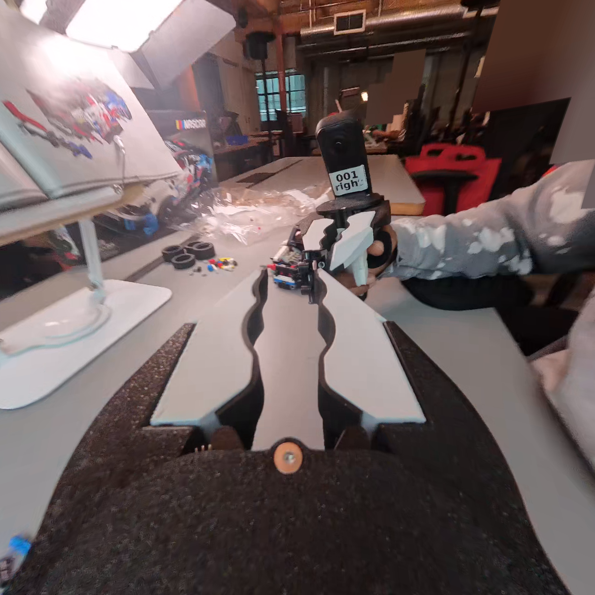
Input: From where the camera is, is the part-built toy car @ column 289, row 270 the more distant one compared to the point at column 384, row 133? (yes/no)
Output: No.
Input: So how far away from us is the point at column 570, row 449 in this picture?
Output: About 0.199 metres.
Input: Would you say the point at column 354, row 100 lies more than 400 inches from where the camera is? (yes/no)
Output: No.
